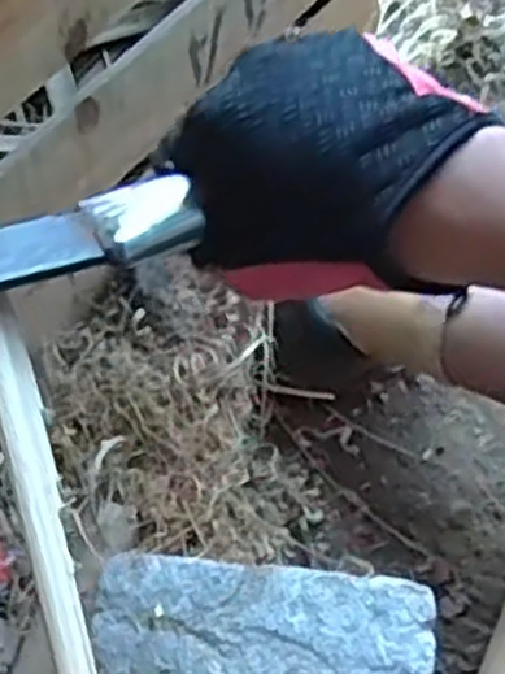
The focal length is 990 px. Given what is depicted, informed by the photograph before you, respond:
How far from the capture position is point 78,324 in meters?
0.723

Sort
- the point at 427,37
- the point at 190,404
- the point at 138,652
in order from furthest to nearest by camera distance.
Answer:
the point at 427,37
the point at 190,404
the point at 138,652

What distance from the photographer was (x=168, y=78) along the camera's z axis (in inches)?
25.92

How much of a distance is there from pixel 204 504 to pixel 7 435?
0.318 m

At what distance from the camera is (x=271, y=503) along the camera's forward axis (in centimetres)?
69.1

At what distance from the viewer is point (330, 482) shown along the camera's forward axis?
0.700 m

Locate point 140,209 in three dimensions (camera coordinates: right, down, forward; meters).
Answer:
(-0.044, -0.048, 0.388)

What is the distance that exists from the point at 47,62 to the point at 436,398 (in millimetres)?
371

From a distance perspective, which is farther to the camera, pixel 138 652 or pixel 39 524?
pixel 138 652

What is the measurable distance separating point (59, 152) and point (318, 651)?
32.9cm

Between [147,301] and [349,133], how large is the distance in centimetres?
37.2

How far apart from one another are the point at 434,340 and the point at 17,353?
1.101ft

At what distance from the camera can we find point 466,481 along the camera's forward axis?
71.3cm

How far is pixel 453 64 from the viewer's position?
3.030 ft

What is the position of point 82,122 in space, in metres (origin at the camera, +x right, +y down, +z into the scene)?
(-0.103, -0.128, 0.610)

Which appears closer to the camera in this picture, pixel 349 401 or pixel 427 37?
pixel 349 401

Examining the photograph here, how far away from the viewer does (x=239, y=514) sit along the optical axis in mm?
674

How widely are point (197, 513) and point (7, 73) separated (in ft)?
0.970

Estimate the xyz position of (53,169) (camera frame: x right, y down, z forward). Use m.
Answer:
(-0.120, -0.100, 0.604)

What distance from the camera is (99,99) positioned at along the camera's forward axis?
613 millimetres

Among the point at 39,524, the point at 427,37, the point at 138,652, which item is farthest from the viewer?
the point at 427,37

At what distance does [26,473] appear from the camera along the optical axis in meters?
0.338

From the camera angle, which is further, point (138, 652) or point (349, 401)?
point (349, 401)
